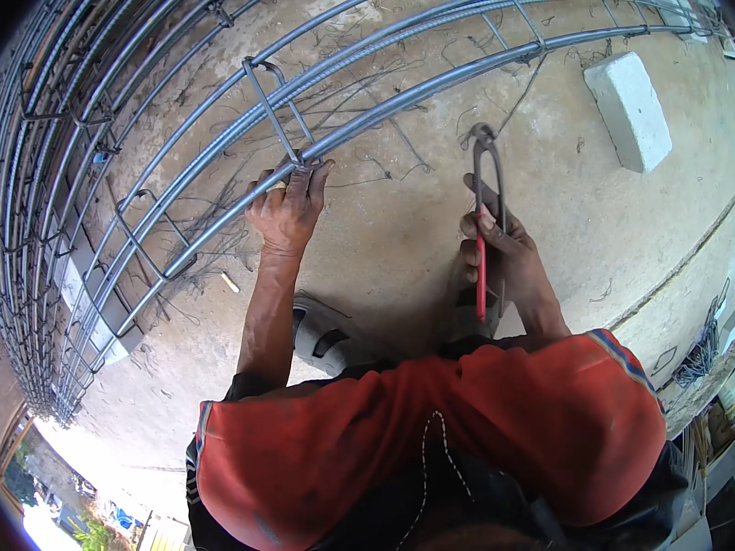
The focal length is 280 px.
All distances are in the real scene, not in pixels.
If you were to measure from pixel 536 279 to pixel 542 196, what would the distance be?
210mm

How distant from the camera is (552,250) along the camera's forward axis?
42.2 centimetres

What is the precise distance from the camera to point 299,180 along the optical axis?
0.275 m

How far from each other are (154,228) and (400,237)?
448 mm

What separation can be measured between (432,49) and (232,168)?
0.346 metres

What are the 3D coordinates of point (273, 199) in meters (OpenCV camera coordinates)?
(-0.095, -0.077, 0.269)

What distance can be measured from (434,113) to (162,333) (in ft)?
2.336

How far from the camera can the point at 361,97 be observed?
0.337 meters

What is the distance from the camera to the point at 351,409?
0.193 meters

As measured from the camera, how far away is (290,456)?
130 millimetres

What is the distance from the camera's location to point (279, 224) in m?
0.281

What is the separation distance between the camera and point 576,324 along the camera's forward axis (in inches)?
19.27

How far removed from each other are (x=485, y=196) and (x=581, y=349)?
21.0 cm

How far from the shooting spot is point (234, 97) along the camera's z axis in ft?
1.087

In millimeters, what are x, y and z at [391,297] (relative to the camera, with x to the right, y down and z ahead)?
(41, 37, 471)

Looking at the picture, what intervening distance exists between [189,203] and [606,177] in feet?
2.427

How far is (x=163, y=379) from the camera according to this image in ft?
2.001

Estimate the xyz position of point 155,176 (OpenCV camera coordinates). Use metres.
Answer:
(-0.382, -0.175, 0.381)
